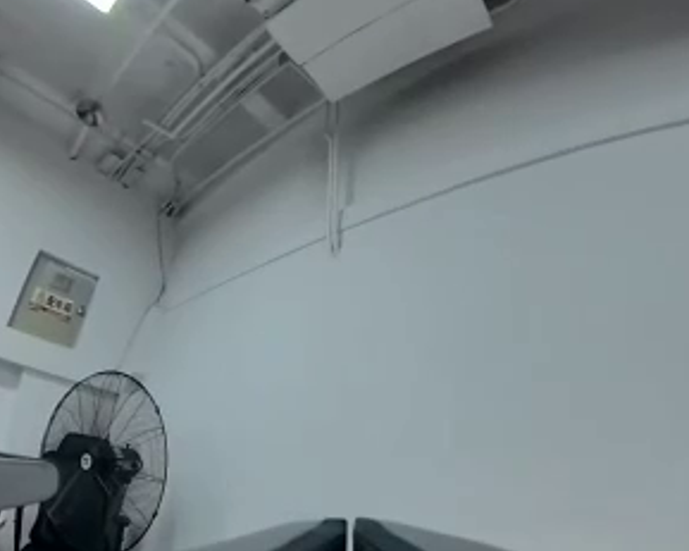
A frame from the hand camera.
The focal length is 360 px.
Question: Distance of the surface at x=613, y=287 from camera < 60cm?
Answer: No

